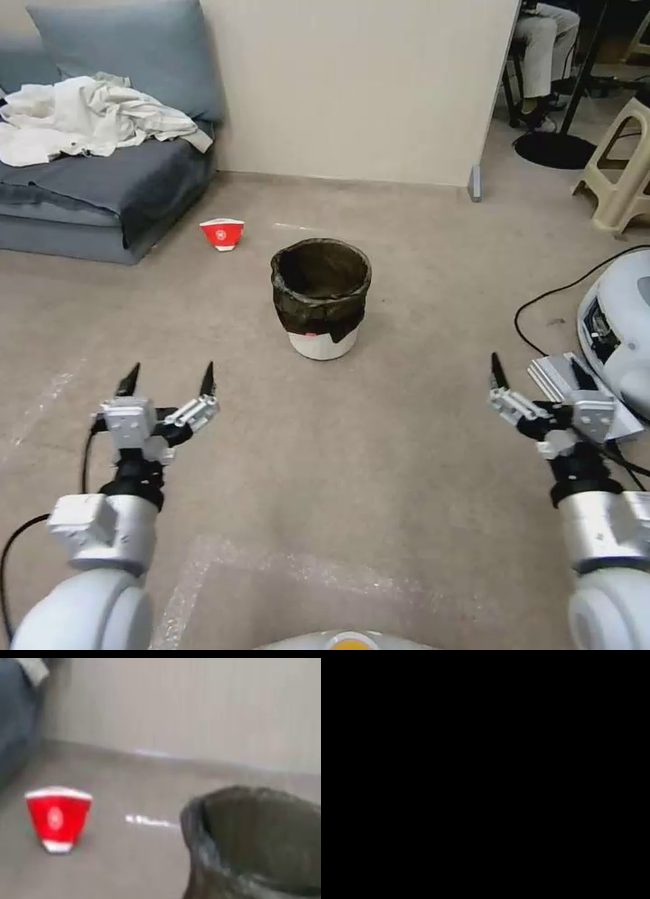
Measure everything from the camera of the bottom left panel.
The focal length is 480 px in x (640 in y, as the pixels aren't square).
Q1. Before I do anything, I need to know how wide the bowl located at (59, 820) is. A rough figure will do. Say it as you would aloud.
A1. One hundred twenty-three millimetres

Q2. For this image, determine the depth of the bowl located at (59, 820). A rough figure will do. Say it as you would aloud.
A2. One thousand fifty-three millimetres

